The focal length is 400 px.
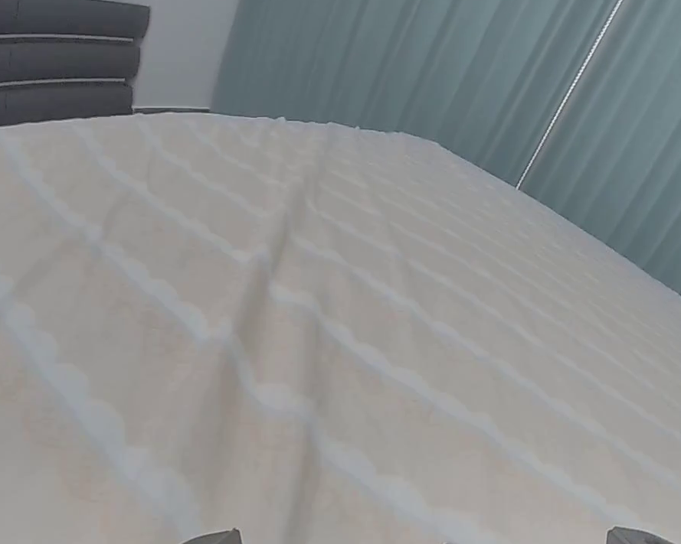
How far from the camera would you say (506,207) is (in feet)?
2.740

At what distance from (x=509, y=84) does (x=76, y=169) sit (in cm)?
150.5

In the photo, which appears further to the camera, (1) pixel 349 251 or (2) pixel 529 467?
(1) pixel 349 251

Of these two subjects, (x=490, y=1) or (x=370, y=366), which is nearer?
(x=370, y=366)

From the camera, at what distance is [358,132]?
0.925m

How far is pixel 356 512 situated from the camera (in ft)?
0.500

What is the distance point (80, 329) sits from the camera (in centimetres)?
19.3

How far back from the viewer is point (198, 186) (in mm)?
393

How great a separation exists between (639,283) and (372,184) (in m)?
0.709

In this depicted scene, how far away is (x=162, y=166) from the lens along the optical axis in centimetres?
40.8

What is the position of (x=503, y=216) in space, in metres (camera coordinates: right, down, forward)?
(0.311, -0.115, 0.734)

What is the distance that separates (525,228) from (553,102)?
92.3cm

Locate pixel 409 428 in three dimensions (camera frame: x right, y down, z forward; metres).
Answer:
(0.036, 0.086, 0.204)

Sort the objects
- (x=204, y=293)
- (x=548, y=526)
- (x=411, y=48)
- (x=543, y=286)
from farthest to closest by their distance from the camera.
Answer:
(x=411, y=48) → (x=543, y=286) → (x=204, y=293) → (x=548, y=526)

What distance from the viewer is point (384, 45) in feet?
5.314

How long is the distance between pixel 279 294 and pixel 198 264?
6.2 cm

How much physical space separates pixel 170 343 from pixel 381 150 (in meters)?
0.719

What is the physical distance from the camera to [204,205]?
0.361m

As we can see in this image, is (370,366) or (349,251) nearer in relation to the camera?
(370,366)

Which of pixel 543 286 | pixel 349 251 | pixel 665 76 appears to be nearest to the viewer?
pixel 349 251

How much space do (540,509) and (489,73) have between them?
161.9 cm

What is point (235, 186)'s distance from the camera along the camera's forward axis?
423 millimetres

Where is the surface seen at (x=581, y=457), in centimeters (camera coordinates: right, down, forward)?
(16.3, 12.5, 22.0)
